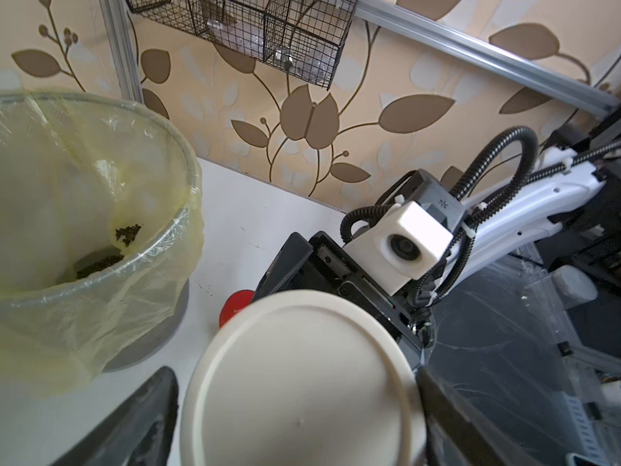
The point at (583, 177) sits 287 millimetres from the camera.
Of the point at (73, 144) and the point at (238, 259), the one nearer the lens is the point at (73, 144).
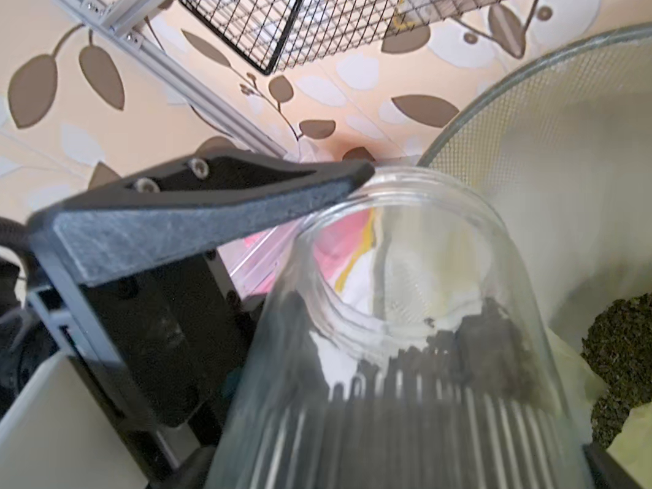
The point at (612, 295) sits 376 millimetres from the camera.
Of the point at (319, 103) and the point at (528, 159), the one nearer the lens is the point at (528, 159).
